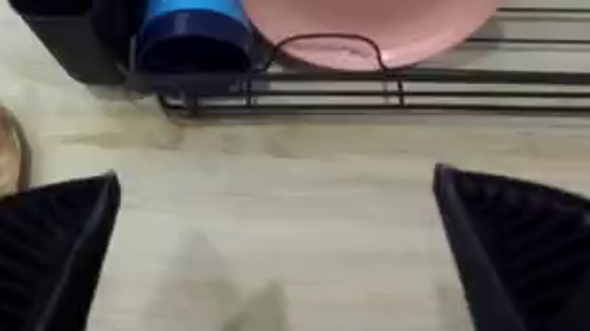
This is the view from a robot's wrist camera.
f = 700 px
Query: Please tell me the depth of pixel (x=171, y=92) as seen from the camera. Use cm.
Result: It's about 49.7 centimeters away.
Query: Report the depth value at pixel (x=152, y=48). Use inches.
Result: Looks like 17.8 inches.
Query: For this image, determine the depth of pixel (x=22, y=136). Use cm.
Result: Maybe 50.5 centimeters.
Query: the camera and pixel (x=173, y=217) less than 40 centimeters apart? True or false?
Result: false
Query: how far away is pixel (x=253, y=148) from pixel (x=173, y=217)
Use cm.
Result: It's about 7.6 centimeters.
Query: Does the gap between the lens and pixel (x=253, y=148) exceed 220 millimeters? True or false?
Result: true
